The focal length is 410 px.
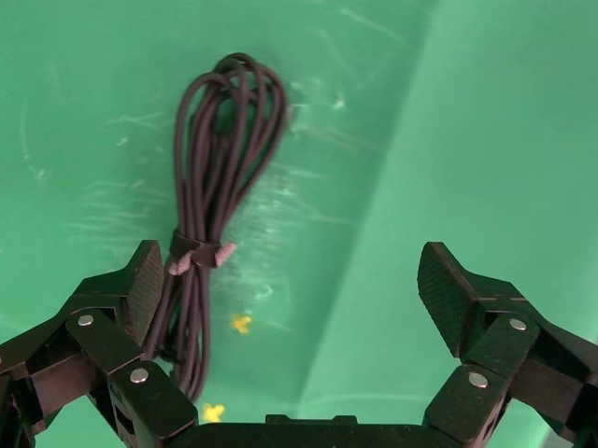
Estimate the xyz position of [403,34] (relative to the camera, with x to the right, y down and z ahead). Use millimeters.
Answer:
(54, -100, 218)

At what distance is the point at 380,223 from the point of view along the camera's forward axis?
239 mm

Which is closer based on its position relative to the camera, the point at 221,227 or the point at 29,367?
the point at 29,367

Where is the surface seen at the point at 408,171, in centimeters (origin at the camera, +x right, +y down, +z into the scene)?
(6.1, -3.0, 23.4)

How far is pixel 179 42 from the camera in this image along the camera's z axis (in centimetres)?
20.8

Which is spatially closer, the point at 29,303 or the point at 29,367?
the point at 29,367

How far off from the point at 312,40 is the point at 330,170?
6.9cm

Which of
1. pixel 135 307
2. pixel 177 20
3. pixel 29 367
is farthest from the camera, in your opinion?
pixel 177 20

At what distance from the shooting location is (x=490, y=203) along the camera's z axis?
24.1 centimetres

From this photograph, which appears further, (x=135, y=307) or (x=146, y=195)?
(x=146, y=195)

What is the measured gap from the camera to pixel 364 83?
0.729 feet

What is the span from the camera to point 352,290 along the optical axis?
245mm

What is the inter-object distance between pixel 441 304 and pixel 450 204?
11.1 cm

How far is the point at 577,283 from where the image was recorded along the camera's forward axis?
25.4cm

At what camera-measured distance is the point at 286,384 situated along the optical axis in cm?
25.5

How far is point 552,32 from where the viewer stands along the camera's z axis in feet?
0.734

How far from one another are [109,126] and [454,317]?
0.190 m

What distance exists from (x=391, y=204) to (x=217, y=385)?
154 mm

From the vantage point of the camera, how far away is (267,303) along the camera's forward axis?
0.243m

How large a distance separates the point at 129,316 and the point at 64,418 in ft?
0.608

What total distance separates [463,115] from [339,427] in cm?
20.2

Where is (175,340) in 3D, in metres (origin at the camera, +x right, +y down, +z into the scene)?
(-0.067, 0.063, 0.215)

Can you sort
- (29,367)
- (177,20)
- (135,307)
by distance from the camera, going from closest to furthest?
(29,367) → (135,307) → (177,20)
